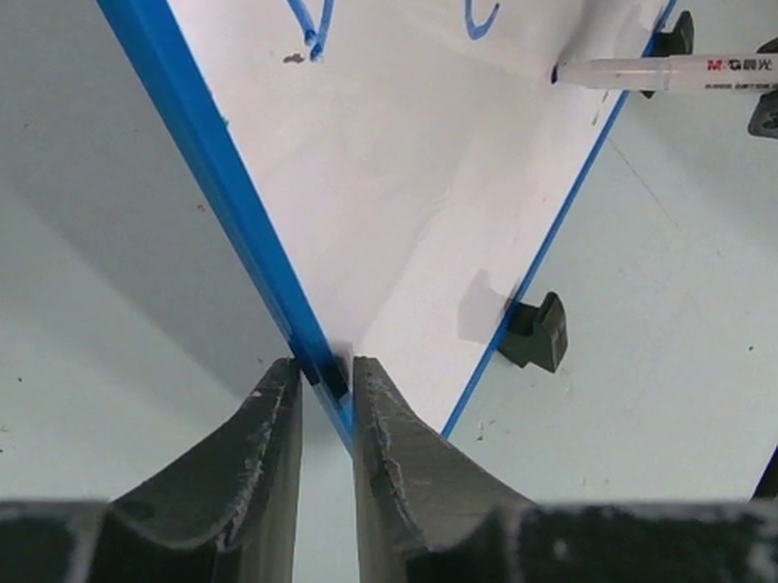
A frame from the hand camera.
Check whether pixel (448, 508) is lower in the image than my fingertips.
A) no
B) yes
B) yes
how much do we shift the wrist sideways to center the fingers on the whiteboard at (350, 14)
right: 0.4 cm
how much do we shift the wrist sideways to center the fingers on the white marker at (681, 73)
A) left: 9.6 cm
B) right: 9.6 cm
B) right: 9.6 cm
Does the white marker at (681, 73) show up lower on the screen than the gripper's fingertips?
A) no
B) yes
A) no
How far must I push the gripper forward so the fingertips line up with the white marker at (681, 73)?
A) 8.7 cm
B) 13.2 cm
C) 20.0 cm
A) 8.7 cm
